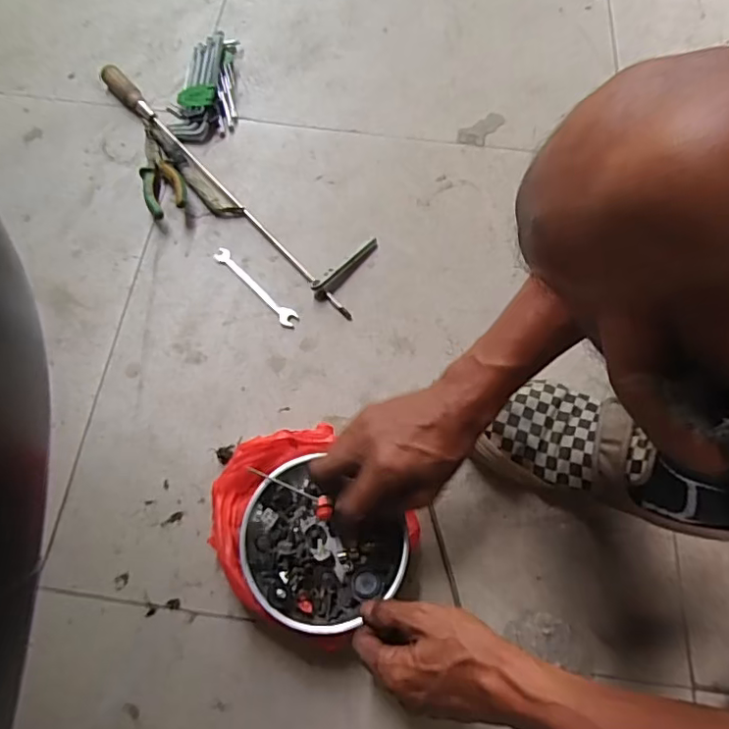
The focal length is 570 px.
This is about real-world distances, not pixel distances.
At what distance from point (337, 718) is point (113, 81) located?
0.785 meters

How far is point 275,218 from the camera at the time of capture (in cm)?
67.9

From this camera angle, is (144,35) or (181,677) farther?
(144,35)

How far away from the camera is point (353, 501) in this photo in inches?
17.79

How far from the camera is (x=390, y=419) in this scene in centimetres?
46.4

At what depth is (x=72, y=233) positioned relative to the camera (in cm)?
65.4

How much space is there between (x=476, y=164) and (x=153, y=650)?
64.9 cm

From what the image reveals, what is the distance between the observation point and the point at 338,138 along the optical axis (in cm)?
73.4

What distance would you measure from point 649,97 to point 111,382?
1.822 feet

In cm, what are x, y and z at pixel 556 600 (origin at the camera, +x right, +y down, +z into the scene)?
(17.7, 21.7, 55.8)

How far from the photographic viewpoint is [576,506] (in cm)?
58.9

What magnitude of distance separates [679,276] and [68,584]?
55.3cm

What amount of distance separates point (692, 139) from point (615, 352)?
11.9cm

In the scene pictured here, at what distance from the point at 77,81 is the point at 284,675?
0.782m

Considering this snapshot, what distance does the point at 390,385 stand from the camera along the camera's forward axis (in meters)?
0.623

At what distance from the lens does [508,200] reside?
700 mm

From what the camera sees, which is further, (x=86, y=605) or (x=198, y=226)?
(x=198, y=226)

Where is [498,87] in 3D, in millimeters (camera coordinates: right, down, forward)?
(188, -390, 780)

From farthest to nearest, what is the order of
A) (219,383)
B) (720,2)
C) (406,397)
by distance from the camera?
(720,2)
(219,383)
(406,397)

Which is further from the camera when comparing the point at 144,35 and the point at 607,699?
the point at 144,35

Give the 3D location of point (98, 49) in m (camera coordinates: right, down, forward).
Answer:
(-0.389, -0.461, 0.769)

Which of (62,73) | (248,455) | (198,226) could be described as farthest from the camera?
(62,73)

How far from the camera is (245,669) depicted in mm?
515
